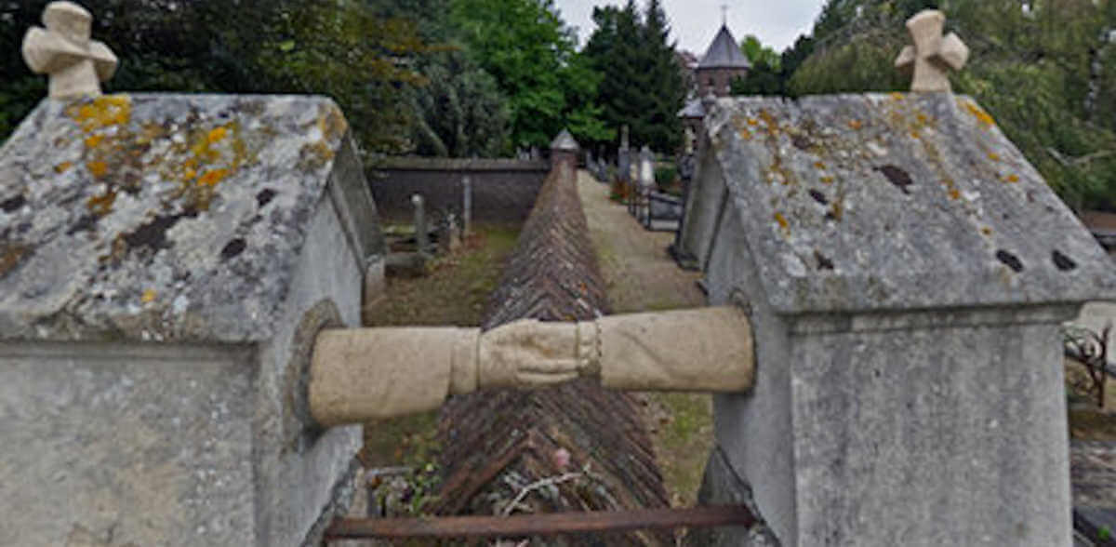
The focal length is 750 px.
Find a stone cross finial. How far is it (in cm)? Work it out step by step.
Position in the image: (931, 52)
Opposite edges: (928, 10), (933, 90)
Apparent span = √((933 - 928)² + (90 - 10)²) = 80 px
True span ≈ 20.2 cm
Distance from the camera = focal length × true span / apparent span = 750 × 20.2 / 80 = 189.4 cm
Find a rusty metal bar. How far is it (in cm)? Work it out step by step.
Position in the image: (540, 523)
Opposite edges: (325, 532), (751, 515)
Apparent span = √((751 - 325)² + (532 - 515)²) = 426 px
True span ≈ 103.7 cm
Distance from the camera = focal length × true span / apparent span = 750 × 103.7 / 426 = 182.6 cm
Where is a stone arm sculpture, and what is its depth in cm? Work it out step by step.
Position in the image: (525, 361)
Opposite edges: (312, 378), (750, 344)
Apparent span = √((750 - 312)² + (378 - 344)²) = 439 px
True span ≈ 103.1 cm
Distance from the camera = focal length × true span / apparent span = 750 × 103.1 / 439 = 176.1 cm
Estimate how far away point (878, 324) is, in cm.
167.2
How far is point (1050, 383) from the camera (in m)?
1.70
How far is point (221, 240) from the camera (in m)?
1.64
